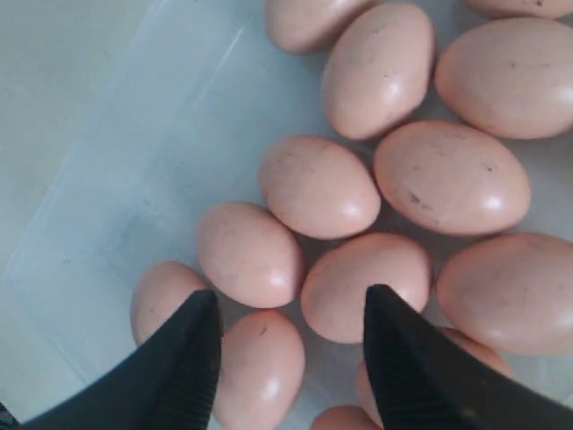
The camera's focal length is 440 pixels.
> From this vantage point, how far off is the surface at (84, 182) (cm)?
27.6 cm or so.
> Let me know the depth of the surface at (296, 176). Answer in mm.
That's 182 mm.
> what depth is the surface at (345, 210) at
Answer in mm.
It's roughly 176 mm from the lens.
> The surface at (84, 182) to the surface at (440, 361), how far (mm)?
Roughly 251 mm.
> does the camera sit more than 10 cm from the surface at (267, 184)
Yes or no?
Yes
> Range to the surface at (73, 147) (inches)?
It's roughly 10.9 in from the lens.
